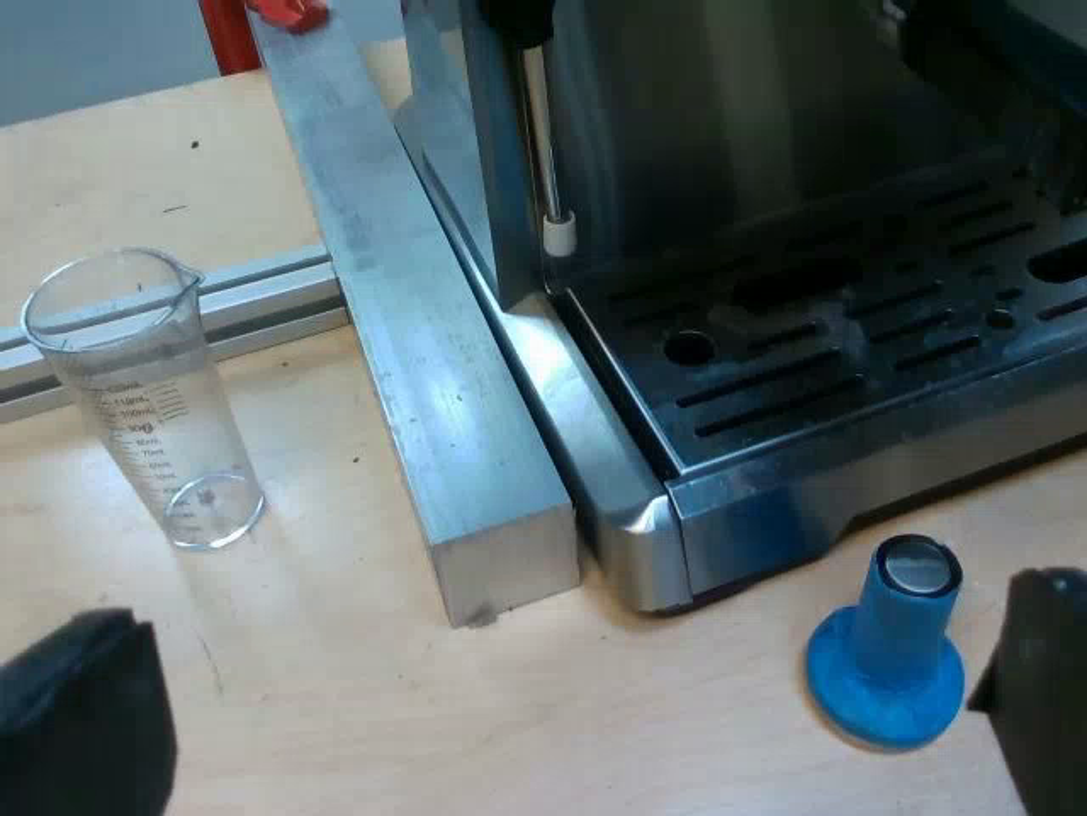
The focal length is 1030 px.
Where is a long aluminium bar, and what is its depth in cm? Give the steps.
Pixel: (425, 373)
Edges: (353, 323), (469, 284)
Size in the image = √((469 − 353)² + (323 − 284)²) = 122 px
Actual size ≈ 5.1 cm
Depth = focal length × actual size / size in the image = 1030 × 5.1 / 122 = 43.1 cm
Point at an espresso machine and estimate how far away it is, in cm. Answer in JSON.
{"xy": [799, 255], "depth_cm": 42.5}
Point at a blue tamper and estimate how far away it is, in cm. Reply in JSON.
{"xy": [892, 645], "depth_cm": 31.5}
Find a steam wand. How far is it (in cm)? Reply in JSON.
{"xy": [547, 153], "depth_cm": 37.3}
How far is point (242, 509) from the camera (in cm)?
41.8
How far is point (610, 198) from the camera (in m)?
0.41
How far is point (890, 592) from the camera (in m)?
0.30
